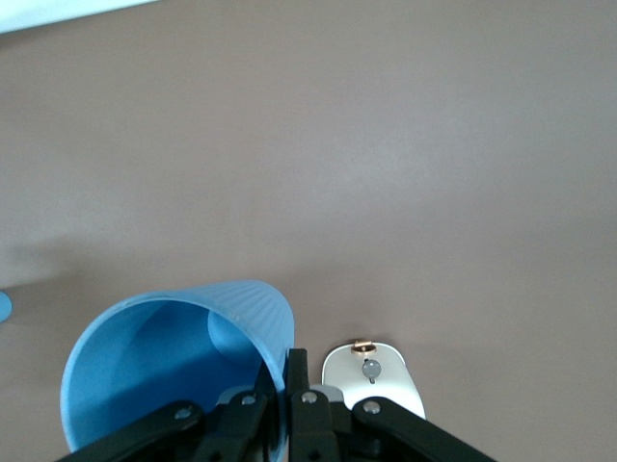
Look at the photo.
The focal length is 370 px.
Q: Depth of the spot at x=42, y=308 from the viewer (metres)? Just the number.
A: 0.645
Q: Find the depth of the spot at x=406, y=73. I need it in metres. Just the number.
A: 0.587
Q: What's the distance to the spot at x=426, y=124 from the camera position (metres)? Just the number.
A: 0.591
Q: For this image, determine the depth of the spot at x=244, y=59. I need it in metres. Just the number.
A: 0.597
